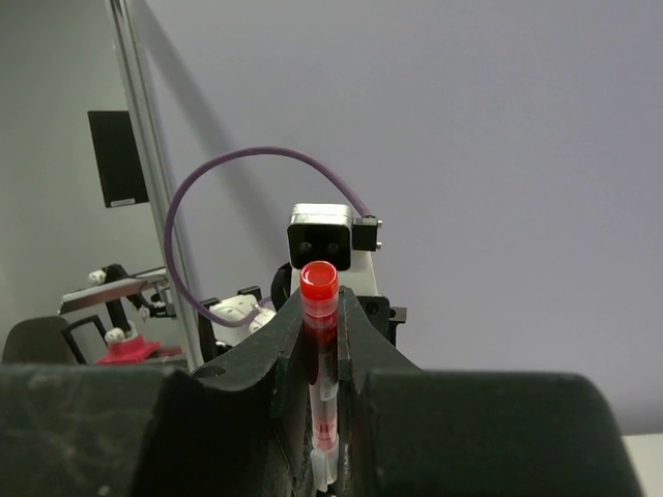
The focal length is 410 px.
The spot at pixel (x=358, y=285) closer than the spot at pixel (x=101, y=70)? (Y/N) Y
Okay, the spot at pixel (x=136, y=286) versus the spot at pixel (x=462, y=225): which one's closer to the camera? spot at pixel (x=462, y=225)
As seen in the photo, which lies farther from the camera: the spot at pixel (x=589, y=416) or the spot at pixel (x=515, y=154)? spot at pixel (x=515, y=154)
Give the depth of the spot at pixel (x=284, y=430) relative to the camera. (in mm) 82
distance from the spot at pixel (x=136, y=286) to the spot at pixel (x=284, y=430) in mm? 987
Taking depth into account, what's the distance between the spot at pixel (x=589, y=416) and the spot at pixel (x=101, y=70) in mm? 2415
